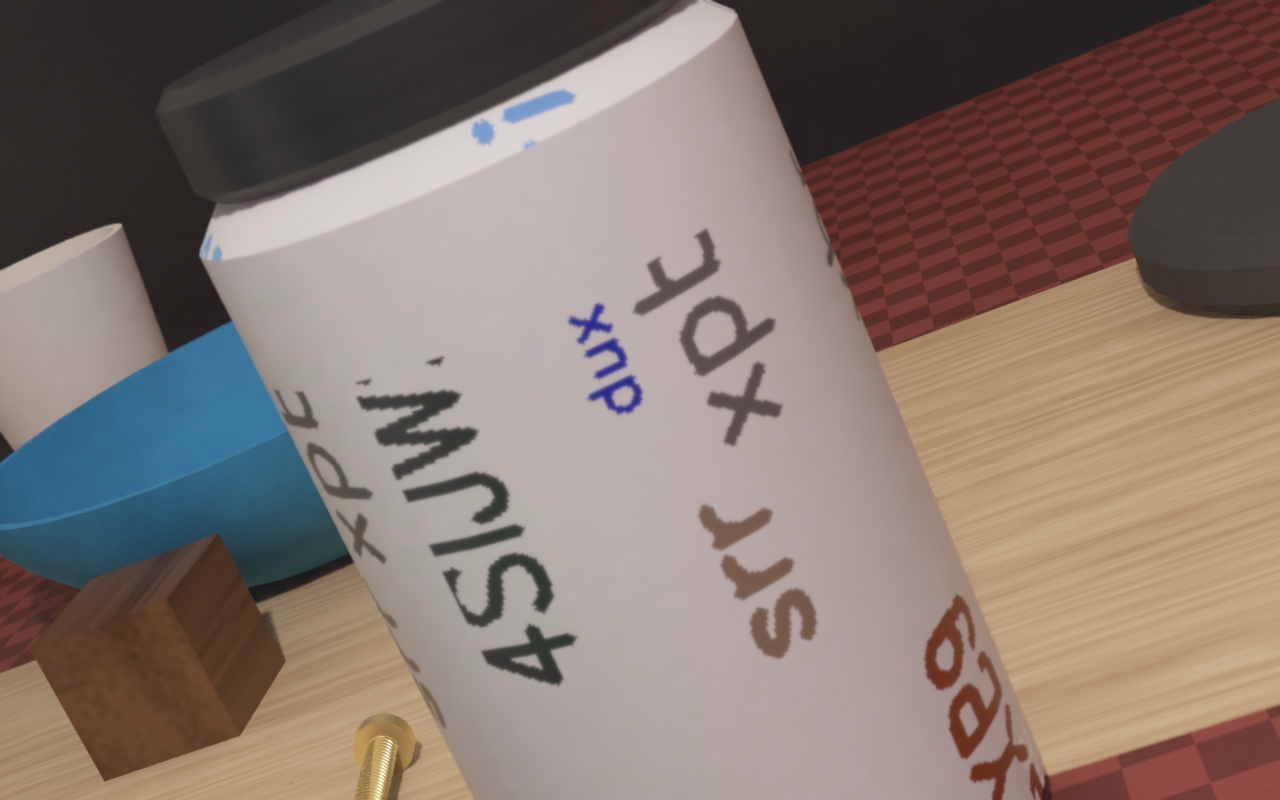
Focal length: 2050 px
Work out whether the block at pixel 160,658 or the spot at 227,185 is the more distant one. -> The block at pixel 160,658.
Work out whether the spot at 757,299 or the spot at 1199,2 is the more distant one. -> The spot at 1199,2.
Work out whether the spot at 292,458 or the spot at 304,430 is the more distant one. -> The spot at 292,458.
Work out whether the spot at 378,170 or the spot at 477,779 is the more distant one. -> The spot at 477,779.
How far apart are the spot at 1199,2 and the block at pixel 160,658 in real space, point to point? -> Roughly 55.4 cm.
Give an estimate of the distance between the spot at 292,458 and the spot at 227,185. -> Roughly 23.7 cm.
